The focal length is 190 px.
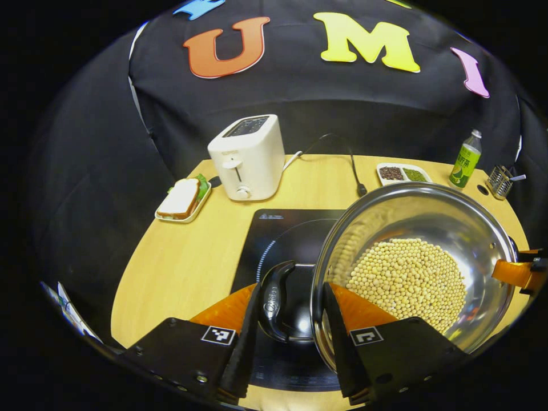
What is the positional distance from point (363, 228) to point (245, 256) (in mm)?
170

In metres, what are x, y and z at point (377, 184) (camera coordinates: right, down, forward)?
(0.249, -0.061, 0.391)

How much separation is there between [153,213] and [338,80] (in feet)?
2.88

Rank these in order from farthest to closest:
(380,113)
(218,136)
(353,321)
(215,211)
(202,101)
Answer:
(202,101), (380,113), (215,211), (218,136), (353,321)

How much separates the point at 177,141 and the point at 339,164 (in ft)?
2.00

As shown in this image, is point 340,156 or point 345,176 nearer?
point 345,176

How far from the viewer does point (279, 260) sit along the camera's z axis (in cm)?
23.8

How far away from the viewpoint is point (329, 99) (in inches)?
18.09

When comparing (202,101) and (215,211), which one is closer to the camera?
(215,211)

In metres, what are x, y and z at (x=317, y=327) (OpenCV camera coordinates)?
(0.026, 0.094, 0.095)

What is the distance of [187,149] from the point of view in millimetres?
637

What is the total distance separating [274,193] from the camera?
0.42 metres

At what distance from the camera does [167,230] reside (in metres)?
0.37

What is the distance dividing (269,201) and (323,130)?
347mm

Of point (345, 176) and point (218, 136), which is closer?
point (218, 136)

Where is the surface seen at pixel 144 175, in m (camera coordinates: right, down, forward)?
(-0.528, -0.136, 0.593)

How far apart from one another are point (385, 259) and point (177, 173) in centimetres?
81.9

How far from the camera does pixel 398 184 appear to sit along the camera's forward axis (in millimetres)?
167

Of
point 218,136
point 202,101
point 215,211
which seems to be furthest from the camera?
point 202,101

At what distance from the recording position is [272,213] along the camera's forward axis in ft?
1.01

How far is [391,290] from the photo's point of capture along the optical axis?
0.14m

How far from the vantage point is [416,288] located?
0.446ft

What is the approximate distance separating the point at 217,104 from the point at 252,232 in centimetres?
51.5
